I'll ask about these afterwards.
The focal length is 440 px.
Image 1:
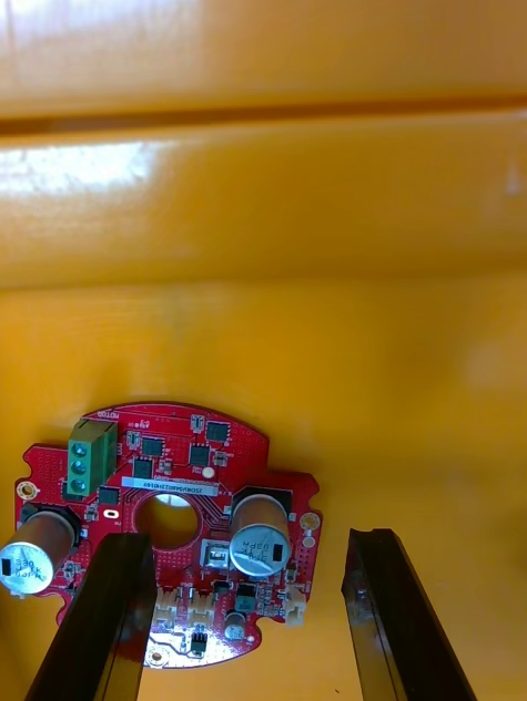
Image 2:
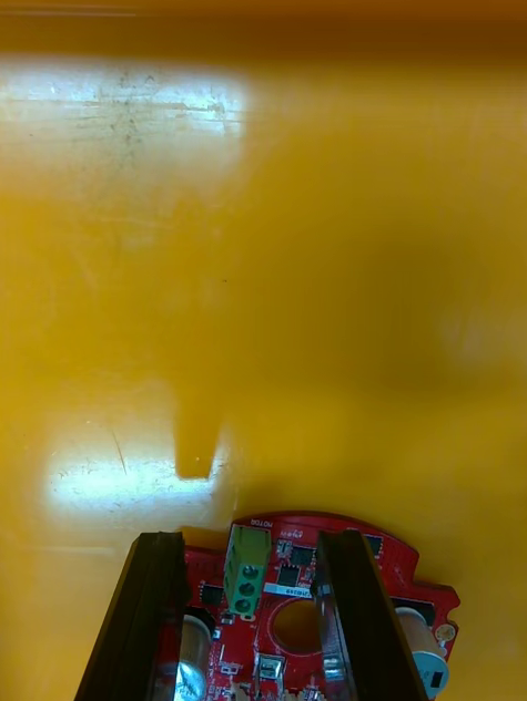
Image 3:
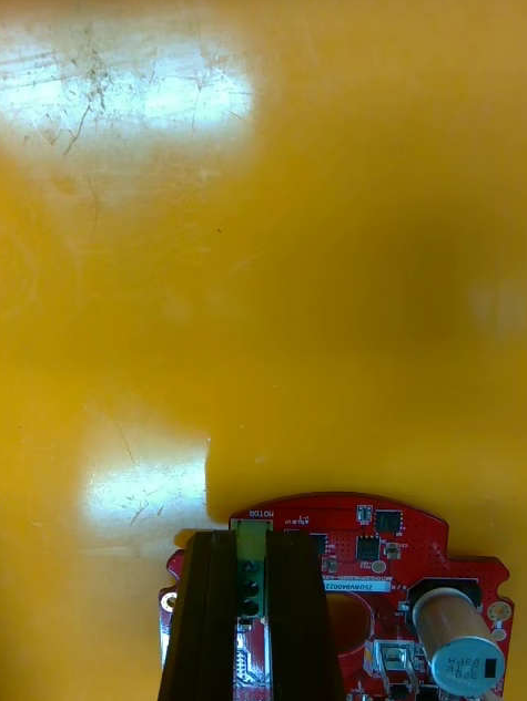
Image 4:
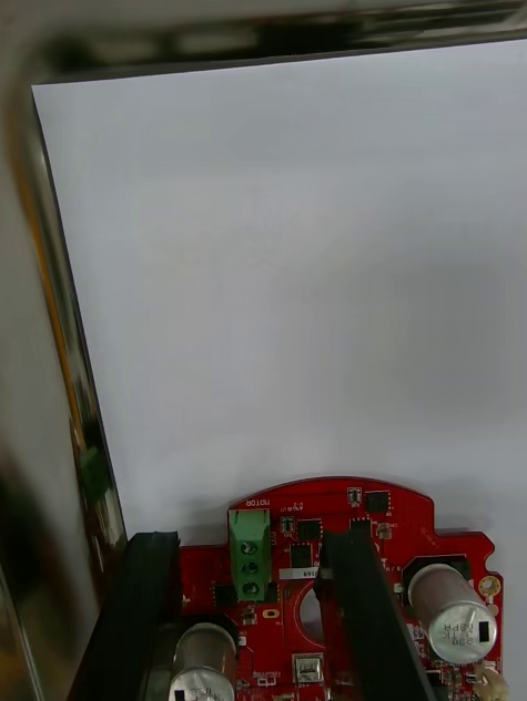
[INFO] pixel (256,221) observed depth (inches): 3.8
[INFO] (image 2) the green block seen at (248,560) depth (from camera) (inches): 4.5
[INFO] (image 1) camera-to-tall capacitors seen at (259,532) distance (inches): 4.5
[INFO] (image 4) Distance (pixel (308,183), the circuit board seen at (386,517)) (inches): 3.4
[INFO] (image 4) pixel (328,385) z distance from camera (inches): 4.3
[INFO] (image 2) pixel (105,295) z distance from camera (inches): 3.8
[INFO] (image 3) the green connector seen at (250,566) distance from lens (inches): 3.9
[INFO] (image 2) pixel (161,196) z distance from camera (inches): 3.5
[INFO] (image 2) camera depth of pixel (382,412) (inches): 4.3
